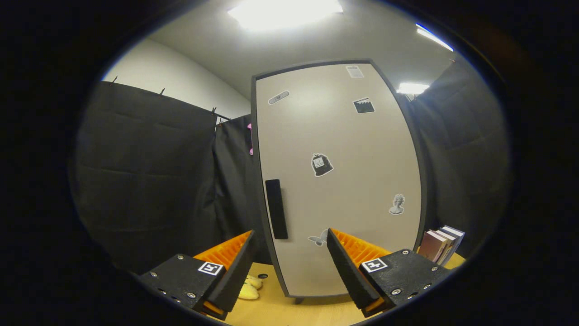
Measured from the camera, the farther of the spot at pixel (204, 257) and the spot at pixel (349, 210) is the spot at pixel (349, 210).
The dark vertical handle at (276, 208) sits 28 cm from the camera.
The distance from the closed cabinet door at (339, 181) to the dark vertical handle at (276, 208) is 14 cm.
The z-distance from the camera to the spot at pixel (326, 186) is 27 cm.
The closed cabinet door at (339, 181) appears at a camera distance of 27 cm.
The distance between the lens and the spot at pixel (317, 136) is 29 cm.
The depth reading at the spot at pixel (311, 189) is 28 cm.
